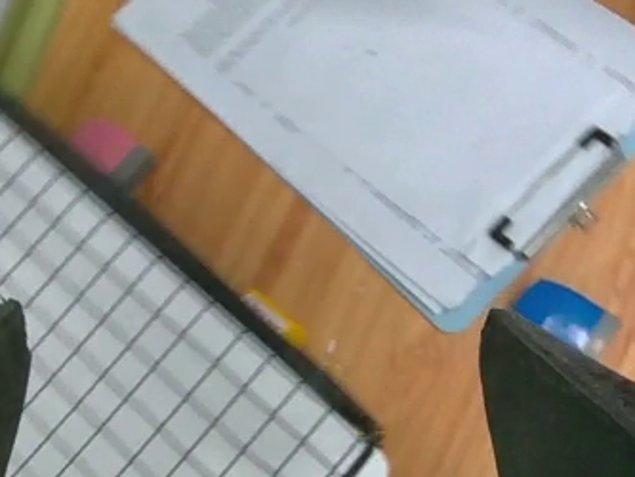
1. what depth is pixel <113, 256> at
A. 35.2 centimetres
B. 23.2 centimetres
A
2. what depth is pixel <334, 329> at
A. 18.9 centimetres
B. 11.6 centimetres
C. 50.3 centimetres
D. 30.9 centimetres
C
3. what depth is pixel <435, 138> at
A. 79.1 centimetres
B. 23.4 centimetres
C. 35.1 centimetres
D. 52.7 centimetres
D
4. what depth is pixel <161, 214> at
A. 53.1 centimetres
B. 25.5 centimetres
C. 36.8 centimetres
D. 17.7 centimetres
A
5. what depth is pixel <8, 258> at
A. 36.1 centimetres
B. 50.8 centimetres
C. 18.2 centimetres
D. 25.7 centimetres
A
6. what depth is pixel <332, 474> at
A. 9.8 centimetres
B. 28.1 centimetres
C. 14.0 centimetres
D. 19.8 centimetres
B
